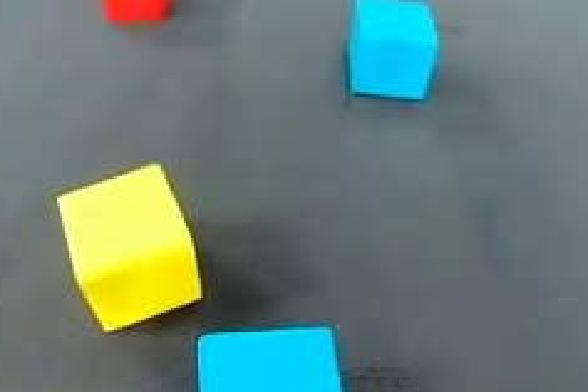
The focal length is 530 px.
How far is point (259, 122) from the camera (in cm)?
19.5
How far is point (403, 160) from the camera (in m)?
0.186
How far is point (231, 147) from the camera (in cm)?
18.7
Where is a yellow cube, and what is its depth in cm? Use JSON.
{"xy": [132, 251], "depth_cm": 12.4}
